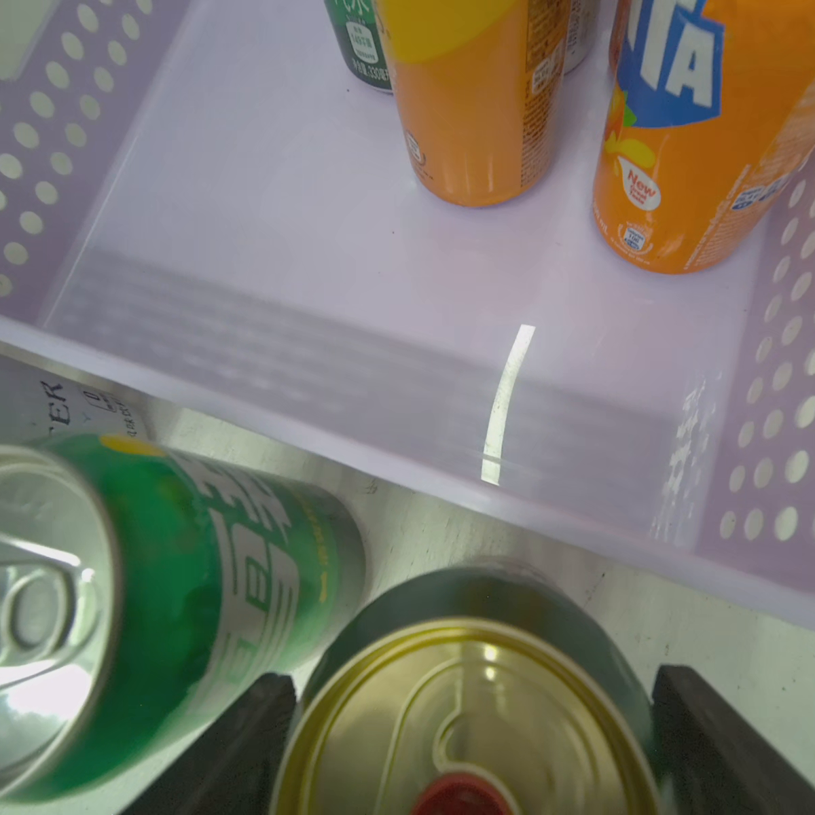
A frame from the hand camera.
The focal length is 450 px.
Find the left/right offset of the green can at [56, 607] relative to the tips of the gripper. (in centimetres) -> left by 6.3cm
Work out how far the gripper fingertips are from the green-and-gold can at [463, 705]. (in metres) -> 0.033m
